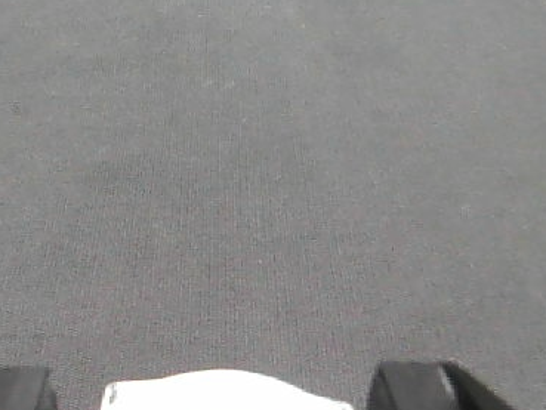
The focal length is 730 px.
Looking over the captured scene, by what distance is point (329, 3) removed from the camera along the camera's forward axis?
0.69 metres

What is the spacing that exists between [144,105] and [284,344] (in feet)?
0.78

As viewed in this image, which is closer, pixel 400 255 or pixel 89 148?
pixel 400 255

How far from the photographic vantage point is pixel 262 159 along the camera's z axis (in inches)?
20.00

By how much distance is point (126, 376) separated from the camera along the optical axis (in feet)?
1.17

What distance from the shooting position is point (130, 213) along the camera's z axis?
17.71 inches

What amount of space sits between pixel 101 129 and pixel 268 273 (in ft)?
0.58

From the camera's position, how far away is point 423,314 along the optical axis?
42.0 cm

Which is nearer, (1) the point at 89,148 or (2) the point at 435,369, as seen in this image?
(2) the point at 435,369

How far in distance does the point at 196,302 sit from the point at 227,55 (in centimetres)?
27.5

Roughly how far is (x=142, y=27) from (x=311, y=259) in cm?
29.9

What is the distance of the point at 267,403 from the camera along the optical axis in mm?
100

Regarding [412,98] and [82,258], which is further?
[412,98]

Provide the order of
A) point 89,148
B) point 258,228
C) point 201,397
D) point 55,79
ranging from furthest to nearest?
point 55,79, point 89,148, point 258,228, point 201,397

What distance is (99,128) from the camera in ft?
1.70

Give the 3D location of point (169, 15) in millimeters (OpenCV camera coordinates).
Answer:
(-92, -169, 651)

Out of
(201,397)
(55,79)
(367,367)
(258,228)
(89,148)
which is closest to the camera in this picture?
(201,397)

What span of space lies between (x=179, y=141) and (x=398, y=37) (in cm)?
24.7

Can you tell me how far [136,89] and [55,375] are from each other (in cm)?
26.8

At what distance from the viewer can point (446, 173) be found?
0.52 metres

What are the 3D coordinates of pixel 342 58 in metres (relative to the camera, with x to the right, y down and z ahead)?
(0.057, -0.122, 0.622)

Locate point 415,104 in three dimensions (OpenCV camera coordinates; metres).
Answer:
(0.109, -0.078, 0.582)

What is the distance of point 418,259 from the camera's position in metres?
0.45
